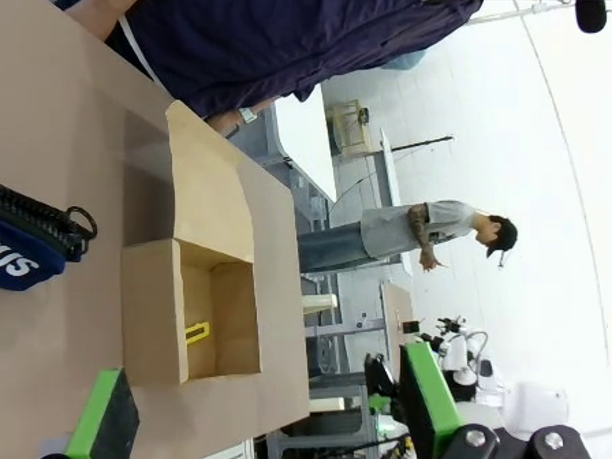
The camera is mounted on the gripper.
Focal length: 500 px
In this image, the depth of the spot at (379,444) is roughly 2.43 m.
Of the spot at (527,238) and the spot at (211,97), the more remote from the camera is the spot at (527,238).
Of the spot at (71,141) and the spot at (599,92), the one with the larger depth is the spot at (599,92).
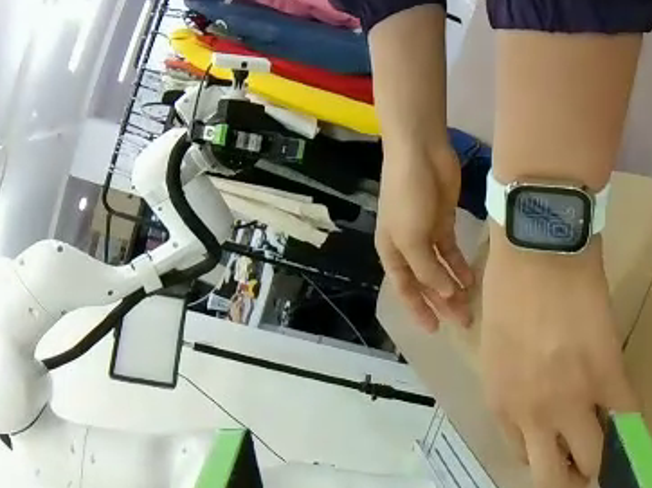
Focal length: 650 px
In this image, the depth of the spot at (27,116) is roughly 4.45 m.
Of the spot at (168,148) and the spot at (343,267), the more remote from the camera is the spot at (343,267).
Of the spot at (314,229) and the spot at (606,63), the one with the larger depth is the spot at (314,229).
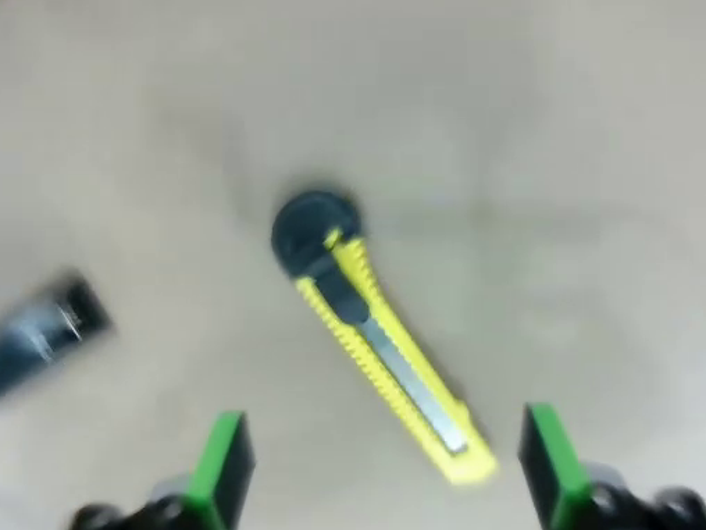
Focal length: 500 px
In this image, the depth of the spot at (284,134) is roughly 0.19 m.
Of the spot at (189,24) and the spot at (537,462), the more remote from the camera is the spot at (189,24).
